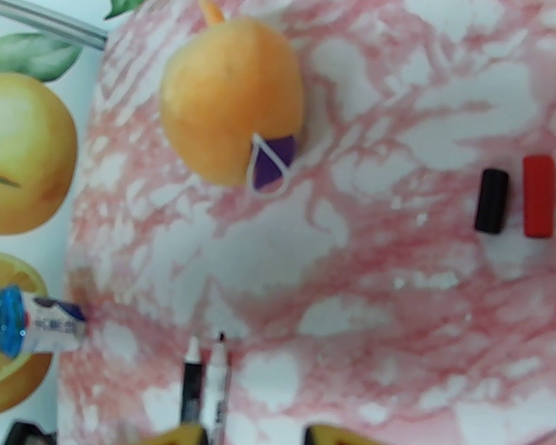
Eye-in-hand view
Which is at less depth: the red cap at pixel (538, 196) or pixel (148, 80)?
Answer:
the red cap at pixel (538, 196)
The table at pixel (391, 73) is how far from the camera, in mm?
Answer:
267 millimetres
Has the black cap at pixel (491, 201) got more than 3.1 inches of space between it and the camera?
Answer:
yes
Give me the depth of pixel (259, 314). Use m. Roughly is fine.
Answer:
0.31 metres
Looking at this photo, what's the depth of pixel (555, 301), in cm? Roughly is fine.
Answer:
18 centimetres
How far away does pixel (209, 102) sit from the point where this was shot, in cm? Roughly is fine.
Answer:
25 centimetres
